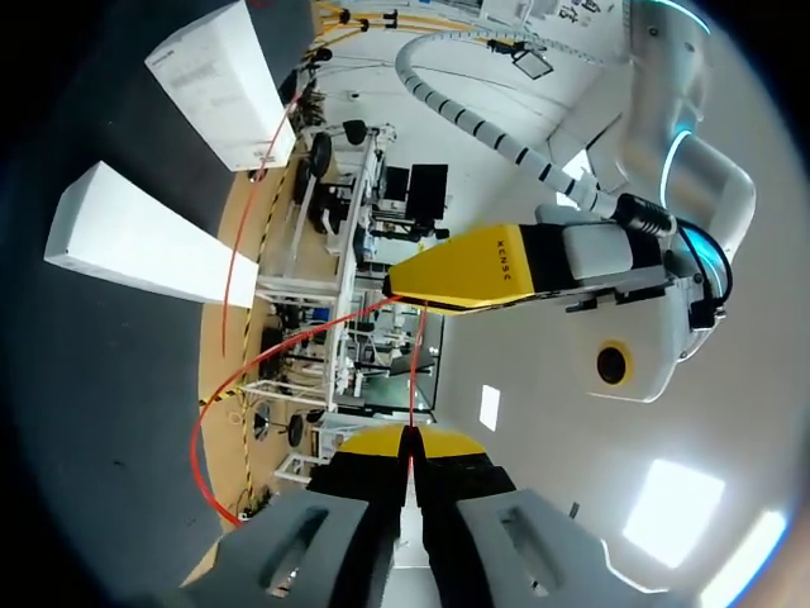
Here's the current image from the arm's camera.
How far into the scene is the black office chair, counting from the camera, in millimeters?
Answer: 1992
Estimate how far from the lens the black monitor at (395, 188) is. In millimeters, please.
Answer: 2370
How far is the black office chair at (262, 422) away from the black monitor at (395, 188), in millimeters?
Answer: 2519
